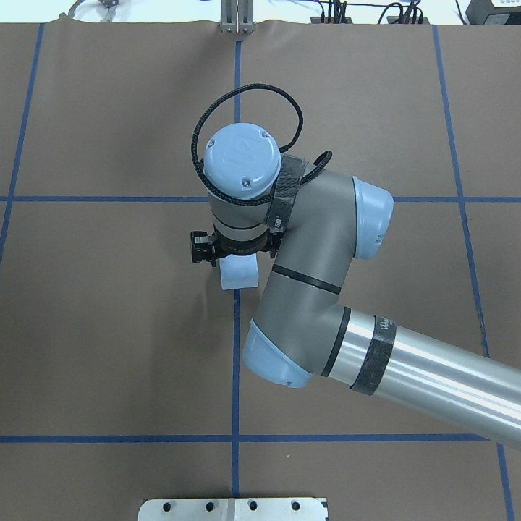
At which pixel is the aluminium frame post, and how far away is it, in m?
(236, 16), 0.992 m
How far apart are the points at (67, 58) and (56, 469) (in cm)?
74.9
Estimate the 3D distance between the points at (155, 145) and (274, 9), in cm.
51.7
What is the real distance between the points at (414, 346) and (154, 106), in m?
0.704
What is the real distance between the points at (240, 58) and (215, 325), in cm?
54.9
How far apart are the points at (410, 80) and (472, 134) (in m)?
0.160
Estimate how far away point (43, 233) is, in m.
0.870
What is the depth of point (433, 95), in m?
0.985
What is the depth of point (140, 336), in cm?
81.5
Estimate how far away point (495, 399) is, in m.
0.470
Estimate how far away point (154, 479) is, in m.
0.735
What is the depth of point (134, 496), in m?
0.727
